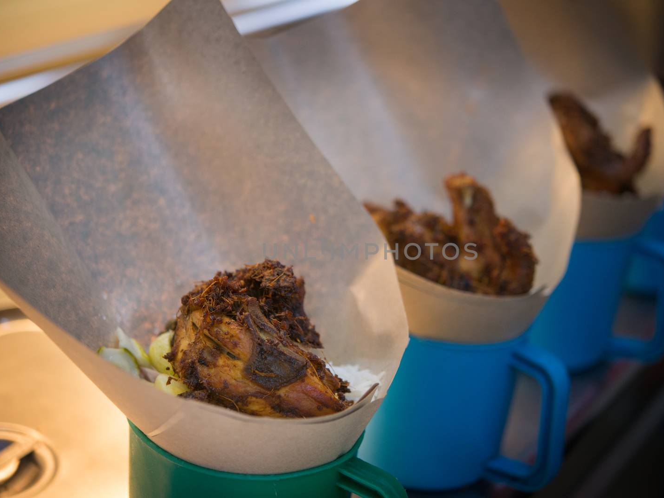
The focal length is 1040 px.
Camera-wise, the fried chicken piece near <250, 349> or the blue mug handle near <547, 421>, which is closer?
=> The fried chicken piece.
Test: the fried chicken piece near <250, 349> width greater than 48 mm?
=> Yep.
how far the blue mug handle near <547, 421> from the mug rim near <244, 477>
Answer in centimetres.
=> 19.5 cm.
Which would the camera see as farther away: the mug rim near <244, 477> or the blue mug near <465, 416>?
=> The blue mug.
